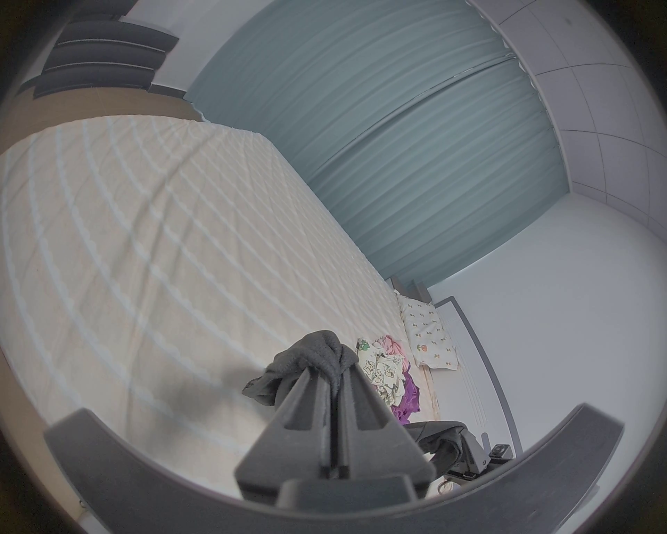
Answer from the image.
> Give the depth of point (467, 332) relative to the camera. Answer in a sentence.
As far as I can tell, point (467, 332) is 1174 millimeters from the camera.
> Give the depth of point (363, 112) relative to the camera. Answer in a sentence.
As far as I can tell, point (363, 112) is 1154 millimeters from the camera.
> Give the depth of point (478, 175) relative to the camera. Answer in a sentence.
As far as I can tell, point (478, 175) is 1237 millimeters from the camera.
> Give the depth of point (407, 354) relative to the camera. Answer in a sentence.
As far as I can tell, point (407, 354) is 991 millimeters from the camera.
